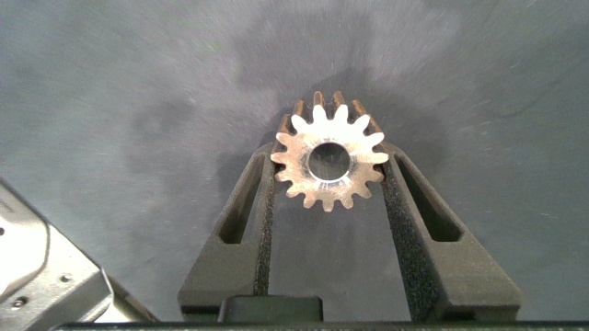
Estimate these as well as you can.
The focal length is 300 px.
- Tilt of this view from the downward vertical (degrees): 21
